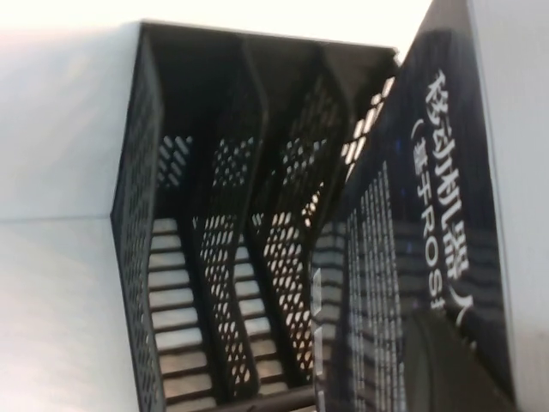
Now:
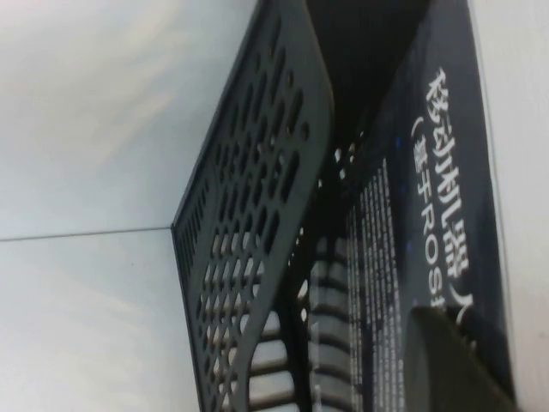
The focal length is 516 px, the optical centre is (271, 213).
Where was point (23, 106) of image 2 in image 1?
out of view
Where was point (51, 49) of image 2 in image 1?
[15, 73]
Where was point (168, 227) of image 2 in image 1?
[107, 216]
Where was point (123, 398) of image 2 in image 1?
[71, 326]
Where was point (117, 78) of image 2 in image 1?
[57, 91]
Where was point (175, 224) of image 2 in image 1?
[111, 213]
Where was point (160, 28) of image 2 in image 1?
[81, 59]
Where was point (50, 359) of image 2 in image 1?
[17, 300]
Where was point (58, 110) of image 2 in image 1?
[20, 114]
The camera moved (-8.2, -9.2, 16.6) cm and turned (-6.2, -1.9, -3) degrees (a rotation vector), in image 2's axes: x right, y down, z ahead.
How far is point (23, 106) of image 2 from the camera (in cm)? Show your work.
In image 1: out of view, so can't triangulate
Depth ≈ 28.9 cm
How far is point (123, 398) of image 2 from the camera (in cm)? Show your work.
In image 1: (71, 326)
Lens distortion: small
Without the rotation = (71, 326) rotated by (6.2, 1.9, 3) degrees = (90, 258)
Parallax in y = 258 − 398 = -140 px
Pixels from centre = 258 − 213 = 45 px
Depth = (focal length × move down − pixels from centre × move ahead) / parallax = (516 × (-9.2) − 45 × 16.6) / (-140) = (-4747.2 − 747) / (-140) = -5494.2 / (-140) = 39.2 cm
